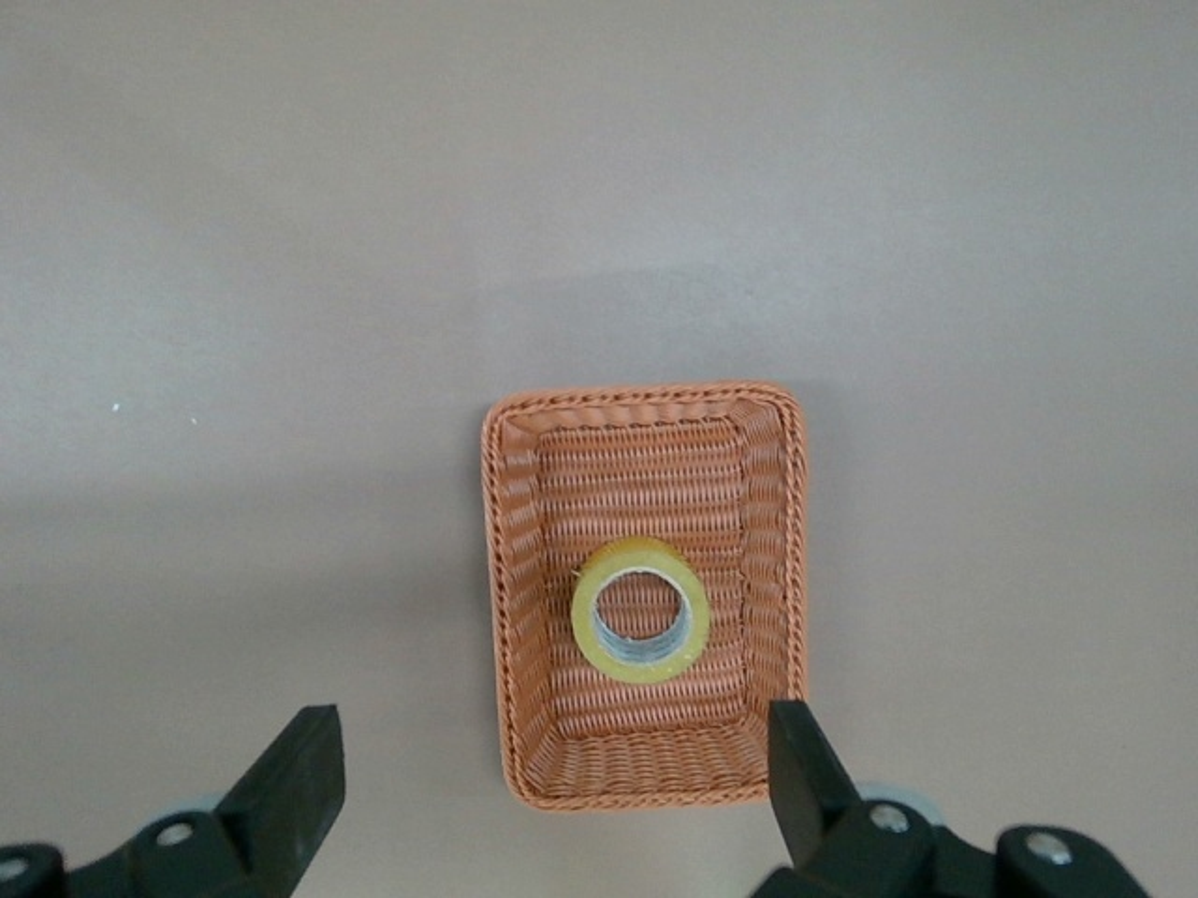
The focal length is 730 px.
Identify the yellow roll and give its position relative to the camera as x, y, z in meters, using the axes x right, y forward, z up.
[0.042, 0.574, -0.165]

